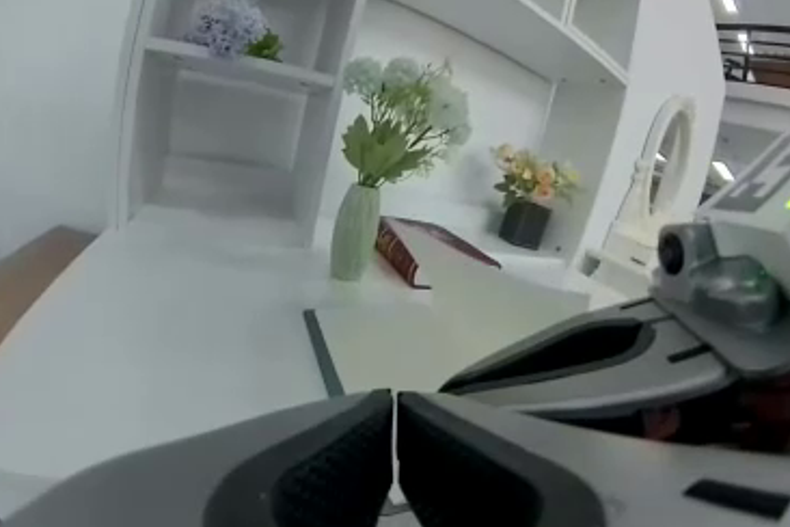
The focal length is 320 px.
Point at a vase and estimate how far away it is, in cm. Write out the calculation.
Pixel: (355, 227)
Opposite edges: (347, 279), (362, 187)
Apparent span = sqrt((362 - 347)^2 + (279 - 187)^2) = 93 px
Actual span ≈ 12.1 cm
Depth = focal length * actual span / apparent span = 320 * 12.1 / 93 = 41.6 cm
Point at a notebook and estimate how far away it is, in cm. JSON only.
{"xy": [415, 325], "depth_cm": 36.5}
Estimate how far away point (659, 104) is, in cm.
121.1
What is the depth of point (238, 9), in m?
0.319
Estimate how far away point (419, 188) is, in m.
0.840
